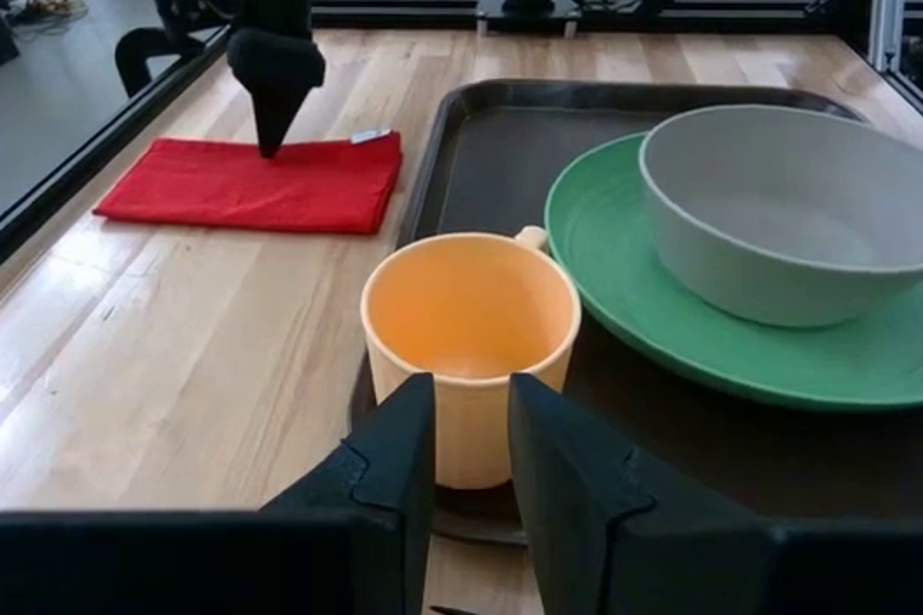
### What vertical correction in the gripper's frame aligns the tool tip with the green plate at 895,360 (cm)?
7.1 centimetres down

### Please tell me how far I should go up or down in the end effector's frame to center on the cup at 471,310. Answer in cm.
4.0 centimetres down

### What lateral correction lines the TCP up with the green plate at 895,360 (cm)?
23.3 centimetres right

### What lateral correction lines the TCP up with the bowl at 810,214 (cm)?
24.3 centimetres right

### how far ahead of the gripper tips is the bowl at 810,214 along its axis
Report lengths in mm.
approximately 275 millimetres

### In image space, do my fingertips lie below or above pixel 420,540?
above

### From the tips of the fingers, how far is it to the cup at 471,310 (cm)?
approximately 16.5 centimetres

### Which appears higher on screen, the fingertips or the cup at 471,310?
the cup at 471,310

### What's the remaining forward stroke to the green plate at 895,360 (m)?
approximately 0.169 metres

